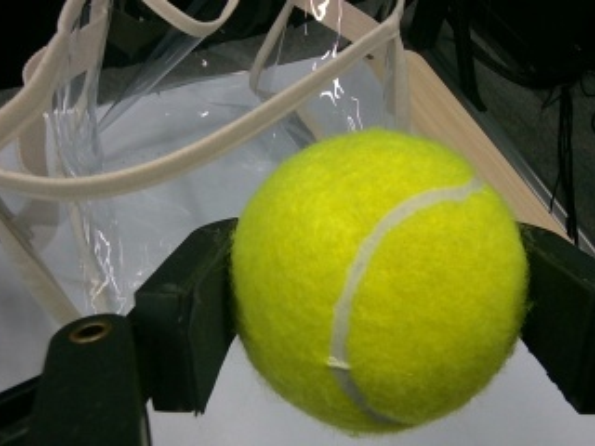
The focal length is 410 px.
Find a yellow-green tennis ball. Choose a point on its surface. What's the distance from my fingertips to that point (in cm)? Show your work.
Where the fingertips would meet: at (367, 246), depth: about 11.2 cm
Yellow-green tennis ball: at (380, 279), depth: about 6.9 cm
Ahead = object depth - fingertip depth = 6.9 - 11.2 = -4.3 cm
Right of the fingertips: about -0.1 cm
Down from the fingertips: about 0.3 cm
Straight-line distance = sqrt(ahead^2 + right^2 + down^2) = sqrt((-4.3)^2 + (-0.1)^2 + 0.3^2) = 4.3 cm
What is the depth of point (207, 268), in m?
0.076
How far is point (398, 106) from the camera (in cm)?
28.2
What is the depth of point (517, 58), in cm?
152.1
